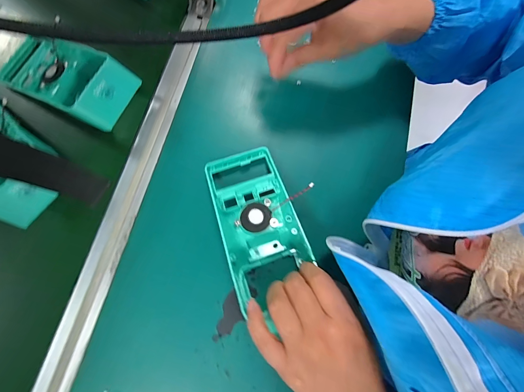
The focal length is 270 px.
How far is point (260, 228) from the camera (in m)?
0.289
